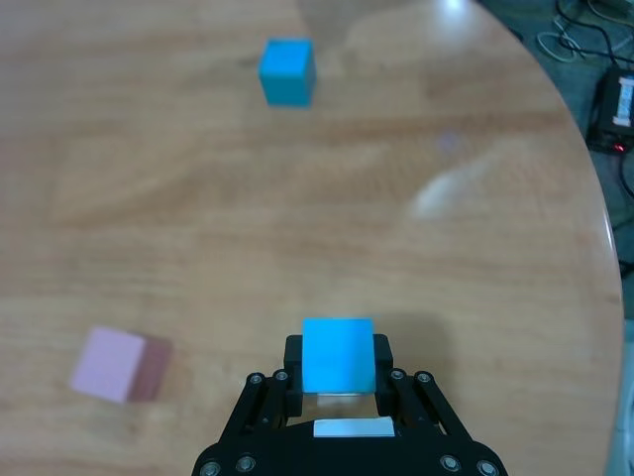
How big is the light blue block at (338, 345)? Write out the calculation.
Physical size: about 2.9 cm
Opposite edges: (338, 319), (338, 393)
Apparent size = 393 - 319 = 74 px
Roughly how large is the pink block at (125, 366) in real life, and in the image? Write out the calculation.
Physical size: about 4.0 cm
Opposite edges: (82, 354), (162, 377)
Apparent size = sqrt((162 - 82)^2 + (377 - 354)^2) = 83 px
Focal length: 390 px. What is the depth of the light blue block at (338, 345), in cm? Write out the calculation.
Depth = focal length * physical size / apparent size = 390 * 2.9 / 74 = 15.3 cm
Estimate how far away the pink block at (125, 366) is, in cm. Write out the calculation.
Depth = focal length * physical size / apparent size = 390 * 4.0 / 83 = 18.8 cm
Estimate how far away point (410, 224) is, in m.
0.226
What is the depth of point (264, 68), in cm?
24.7
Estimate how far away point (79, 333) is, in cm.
22.6
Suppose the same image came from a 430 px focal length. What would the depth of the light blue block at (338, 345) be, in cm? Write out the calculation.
Depth = focal length * physical size / apparent size = 430 * 2.9 / 74 = 16.9 cm
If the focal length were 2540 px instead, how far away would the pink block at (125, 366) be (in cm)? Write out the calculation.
Depth = focal length * physical size / apparent size = 2540 * 4.0 / 83 = 122.4 cm
